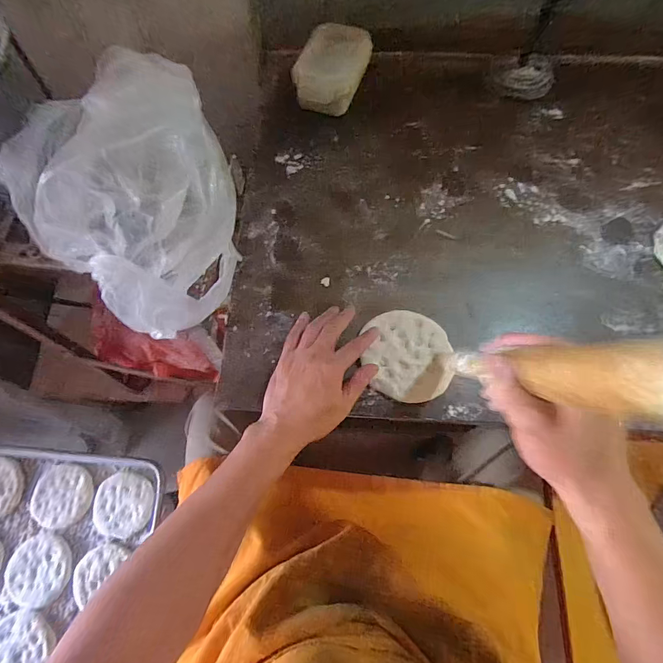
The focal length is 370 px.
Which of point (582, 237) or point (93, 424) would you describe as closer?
point (582, 237)

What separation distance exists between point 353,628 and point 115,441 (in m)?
0.96

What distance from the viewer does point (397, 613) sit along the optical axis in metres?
0.41

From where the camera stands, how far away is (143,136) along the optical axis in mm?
281

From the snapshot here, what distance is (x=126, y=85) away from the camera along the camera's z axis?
11.09 inches

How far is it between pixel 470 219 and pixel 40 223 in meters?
0.48

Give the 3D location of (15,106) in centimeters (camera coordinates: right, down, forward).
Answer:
(-26.6, -18.8, 30.4)

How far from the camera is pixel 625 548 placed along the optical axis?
249mm

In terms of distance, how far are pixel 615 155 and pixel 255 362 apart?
59.9cm

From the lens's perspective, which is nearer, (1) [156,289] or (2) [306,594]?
(1) [156,289]

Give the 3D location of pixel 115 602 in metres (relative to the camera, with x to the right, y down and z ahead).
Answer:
(-0.160, 0.200, 0.267)

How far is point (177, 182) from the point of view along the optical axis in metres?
0.29

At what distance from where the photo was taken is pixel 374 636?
1.271 feet

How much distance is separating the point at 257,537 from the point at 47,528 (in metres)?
0.46

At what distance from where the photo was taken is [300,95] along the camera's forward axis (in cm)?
54.3

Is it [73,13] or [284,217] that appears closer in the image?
[284,217]

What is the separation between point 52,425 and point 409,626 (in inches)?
38.39

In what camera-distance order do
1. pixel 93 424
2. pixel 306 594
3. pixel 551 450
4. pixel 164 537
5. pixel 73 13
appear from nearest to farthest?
1. pixel 551 450
2. pixel 164 537
3. pixel 306 594
4. pixel 73 13
5. pixel 93 424

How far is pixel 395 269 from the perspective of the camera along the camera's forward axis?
1.577 feet

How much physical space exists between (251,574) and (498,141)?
68.8cm

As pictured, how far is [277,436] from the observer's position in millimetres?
370

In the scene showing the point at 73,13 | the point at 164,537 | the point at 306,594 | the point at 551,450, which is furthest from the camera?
the point at 73,13

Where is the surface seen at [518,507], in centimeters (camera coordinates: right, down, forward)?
(25.6, 24.1, 51.1)
